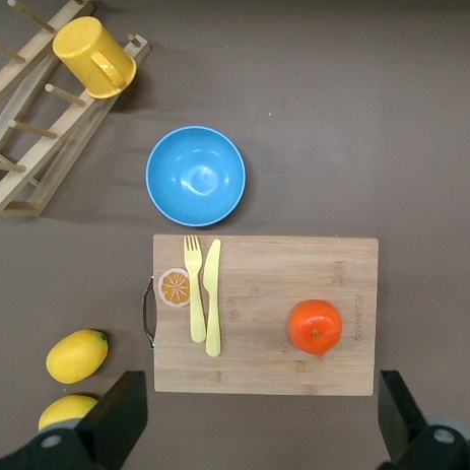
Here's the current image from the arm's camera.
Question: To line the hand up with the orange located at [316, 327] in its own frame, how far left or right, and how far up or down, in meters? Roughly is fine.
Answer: In the gripper's frame, pointing the fingers straight at the orange located at [316, 327] calls for a shift of 0.05 m to the right and 0.10 m down.

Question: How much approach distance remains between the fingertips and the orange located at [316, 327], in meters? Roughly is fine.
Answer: Roughly 0.35 m ahead of the tips.

